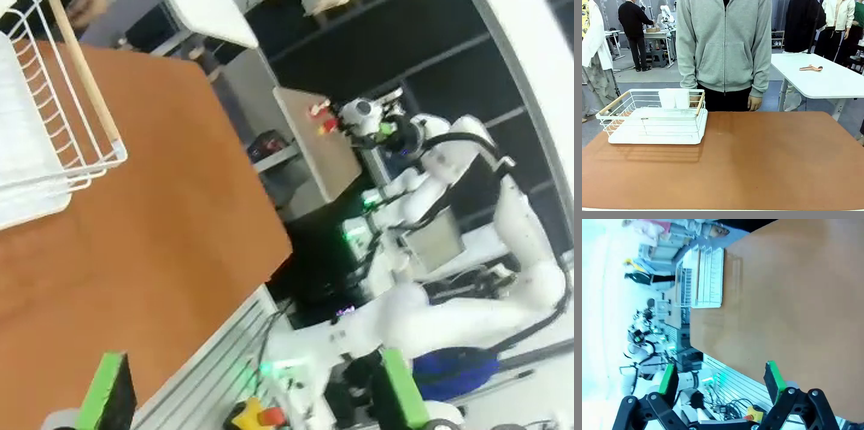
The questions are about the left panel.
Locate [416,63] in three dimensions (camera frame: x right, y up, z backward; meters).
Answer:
(1.379, 1.598, -4.294)

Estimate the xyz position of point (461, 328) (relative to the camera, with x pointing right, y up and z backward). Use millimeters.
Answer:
(363, -227, -833)

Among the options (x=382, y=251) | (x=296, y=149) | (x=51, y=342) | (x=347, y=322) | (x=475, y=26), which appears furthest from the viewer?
(x=475, y=26)

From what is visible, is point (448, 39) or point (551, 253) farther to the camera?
point (448, 39)

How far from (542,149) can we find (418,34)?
177.0 centimetres

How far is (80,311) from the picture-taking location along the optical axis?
0.498 metres

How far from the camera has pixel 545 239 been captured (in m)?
0.764

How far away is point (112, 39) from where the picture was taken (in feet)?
7.422

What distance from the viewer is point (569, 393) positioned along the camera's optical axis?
2.553 meters

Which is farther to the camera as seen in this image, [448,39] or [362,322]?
[448,39]

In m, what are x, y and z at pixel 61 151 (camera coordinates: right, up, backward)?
(-0.305, 0.092, -0.540)

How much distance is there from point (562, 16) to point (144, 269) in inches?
187.29

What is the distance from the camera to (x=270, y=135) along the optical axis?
93.26 inches

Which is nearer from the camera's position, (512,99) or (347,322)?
(347,322)

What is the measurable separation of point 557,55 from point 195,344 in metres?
4.562

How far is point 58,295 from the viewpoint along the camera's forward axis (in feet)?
1.565

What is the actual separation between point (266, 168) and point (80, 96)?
167.4 cm

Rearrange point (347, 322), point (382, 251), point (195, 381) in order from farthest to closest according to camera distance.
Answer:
point (382, 251)
point (347, 322)
point (195, 381)

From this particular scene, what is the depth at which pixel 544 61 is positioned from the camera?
12.155 feet

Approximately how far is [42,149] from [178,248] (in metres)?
0.290

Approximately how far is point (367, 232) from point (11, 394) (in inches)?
75.91

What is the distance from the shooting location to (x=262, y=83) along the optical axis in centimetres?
388.4

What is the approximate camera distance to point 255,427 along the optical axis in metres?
0.762
